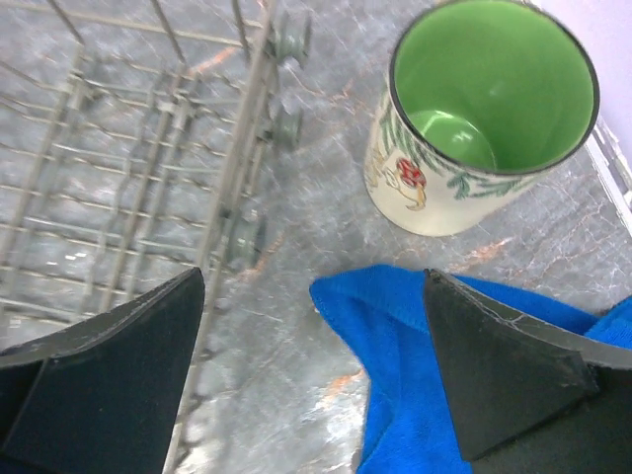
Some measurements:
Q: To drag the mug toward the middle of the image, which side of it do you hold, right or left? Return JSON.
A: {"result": "left"}
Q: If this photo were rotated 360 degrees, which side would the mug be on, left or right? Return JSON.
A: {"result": "right"}
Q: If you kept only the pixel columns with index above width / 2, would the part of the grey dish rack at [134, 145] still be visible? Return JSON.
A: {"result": "no"}
